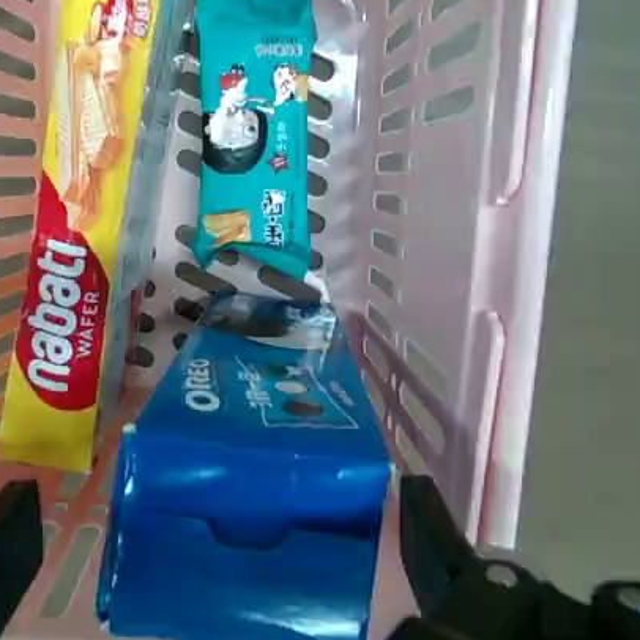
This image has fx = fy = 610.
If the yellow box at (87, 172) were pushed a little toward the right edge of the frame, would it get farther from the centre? no
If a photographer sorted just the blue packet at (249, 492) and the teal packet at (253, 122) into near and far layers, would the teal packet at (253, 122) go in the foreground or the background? the background
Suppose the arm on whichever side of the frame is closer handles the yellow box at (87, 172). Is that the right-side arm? no
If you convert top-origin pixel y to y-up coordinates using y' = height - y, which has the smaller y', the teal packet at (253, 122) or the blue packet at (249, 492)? the blue packet
